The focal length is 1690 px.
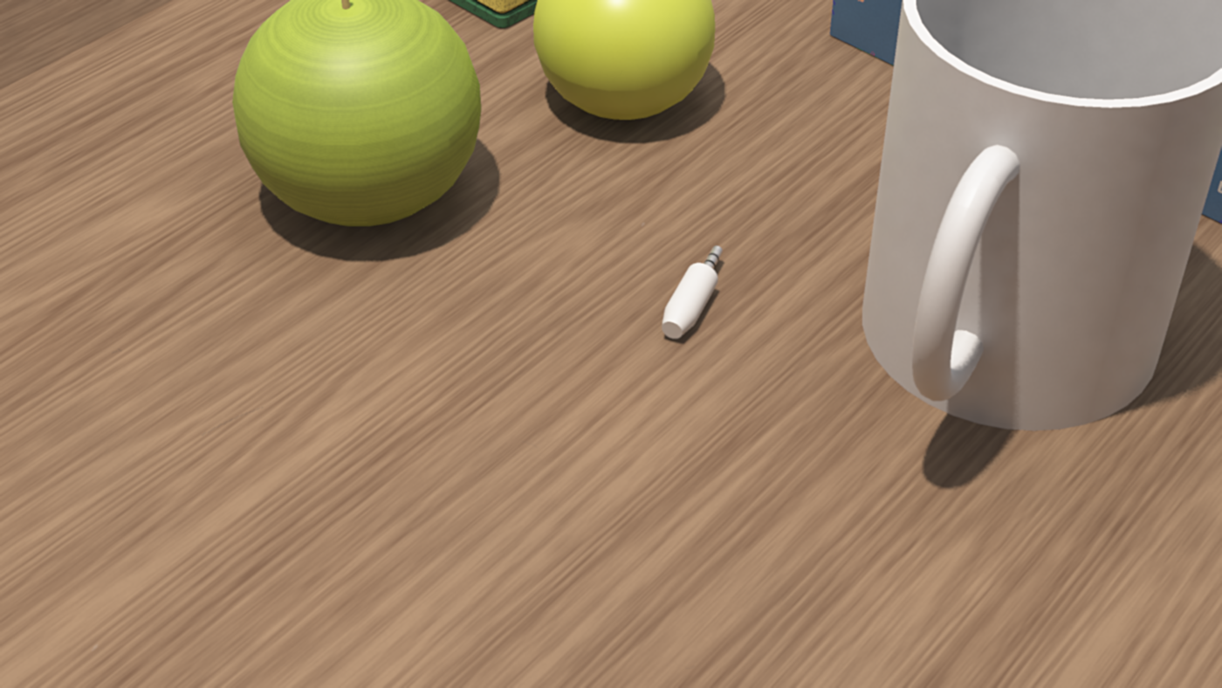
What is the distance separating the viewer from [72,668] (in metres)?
0.418

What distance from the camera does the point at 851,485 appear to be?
18.19 inches

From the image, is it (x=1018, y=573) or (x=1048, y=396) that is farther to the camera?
(x=1048, y=396)

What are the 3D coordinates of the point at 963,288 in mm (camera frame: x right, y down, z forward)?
(86, -13, 412)

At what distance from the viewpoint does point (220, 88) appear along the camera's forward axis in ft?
1.980

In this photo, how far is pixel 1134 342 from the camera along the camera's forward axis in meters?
0.464

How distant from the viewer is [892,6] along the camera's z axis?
23.56 inches

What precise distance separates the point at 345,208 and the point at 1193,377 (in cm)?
25.7

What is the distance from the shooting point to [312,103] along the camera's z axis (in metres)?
0.496

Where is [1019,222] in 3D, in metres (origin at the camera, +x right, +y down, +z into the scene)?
(0.104, -0.031, 0.430)

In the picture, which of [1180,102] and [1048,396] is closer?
[1180,102]

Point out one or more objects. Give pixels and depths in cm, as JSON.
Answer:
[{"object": "mug", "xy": [1057, 209], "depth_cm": 42.5}]

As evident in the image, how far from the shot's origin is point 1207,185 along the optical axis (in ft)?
1.457

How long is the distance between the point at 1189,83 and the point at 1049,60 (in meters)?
0.043

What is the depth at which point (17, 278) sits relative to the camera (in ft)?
1.729

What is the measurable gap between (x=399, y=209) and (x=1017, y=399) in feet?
0.637

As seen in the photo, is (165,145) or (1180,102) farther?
(165,145)

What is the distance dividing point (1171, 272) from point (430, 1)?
31.2cm
